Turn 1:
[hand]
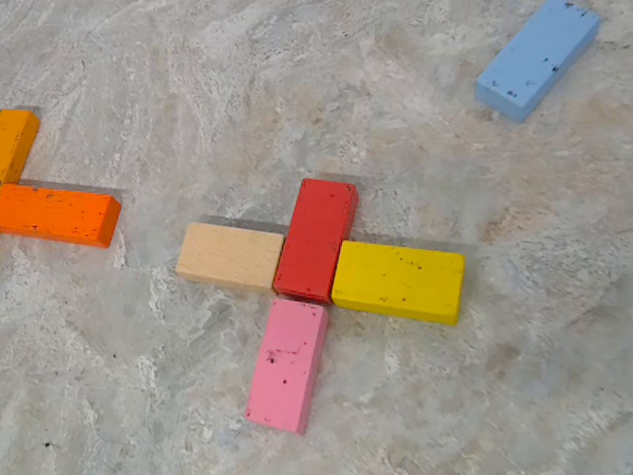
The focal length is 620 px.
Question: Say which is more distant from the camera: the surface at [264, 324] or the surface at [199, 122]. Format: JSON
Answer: {"result": "surface at [199, 122]"}

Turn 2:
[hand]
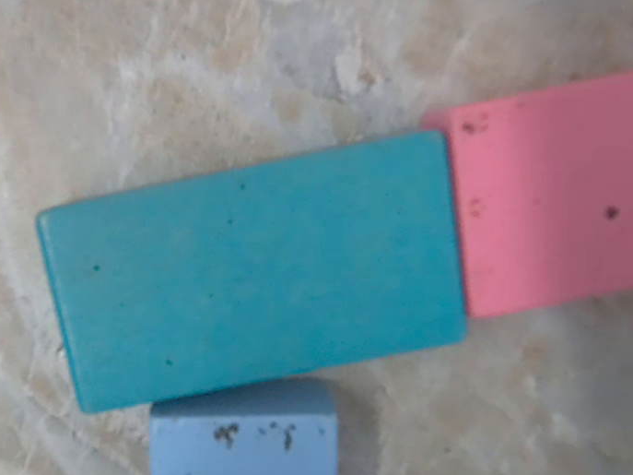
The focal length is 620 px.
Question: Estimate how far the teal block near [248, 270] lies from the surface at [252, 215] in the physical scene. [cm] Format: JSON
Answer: {"result_cm": 0.8}

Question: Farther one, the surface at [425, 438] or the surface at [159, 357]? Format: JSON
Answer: {"result": "surface at [425, 438]"}

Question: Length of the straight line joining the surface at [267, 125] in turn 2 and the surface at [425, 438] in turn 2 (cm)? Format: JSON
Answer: {"result_cm": 5.9}

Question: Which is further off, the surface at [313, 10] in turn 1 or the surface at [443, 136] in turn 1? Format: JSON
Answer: {"result": "surface at [313, 10] in turn 1"}

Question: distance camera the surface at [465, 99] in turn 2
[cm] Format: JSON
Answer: {"result_cm": 10.6}

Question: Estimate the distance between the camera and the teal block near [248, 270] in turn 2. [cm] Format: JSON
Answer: {"result_cm": 9.1}

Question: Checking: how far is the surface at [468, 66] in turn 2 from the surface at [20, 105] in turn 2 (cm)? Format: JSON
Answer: {"result_cm": 7.3}

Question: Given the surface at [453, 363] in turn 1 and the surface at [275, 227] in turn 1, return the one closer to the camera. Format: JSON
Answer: {"result": "surface at [453, 363] in turn 1"}

